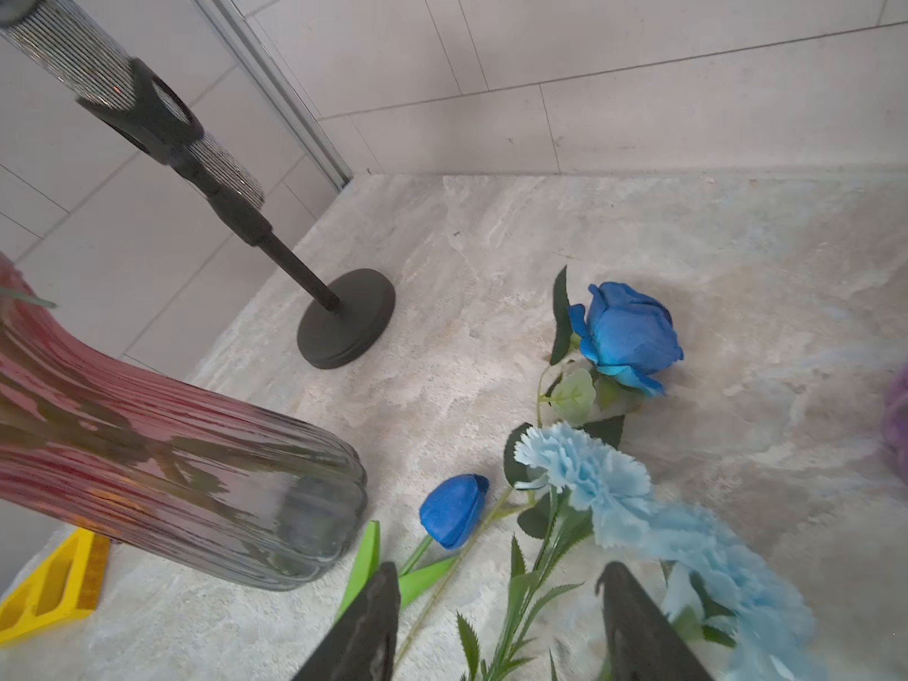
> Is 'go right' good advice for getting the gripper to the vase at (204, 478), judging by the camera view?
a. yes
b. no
b. no
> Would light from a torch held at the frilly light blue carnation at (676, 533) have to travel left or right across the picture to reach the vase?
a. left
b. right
a. left
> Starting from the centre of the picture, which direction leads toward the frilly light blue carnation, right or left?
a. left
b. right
b. right
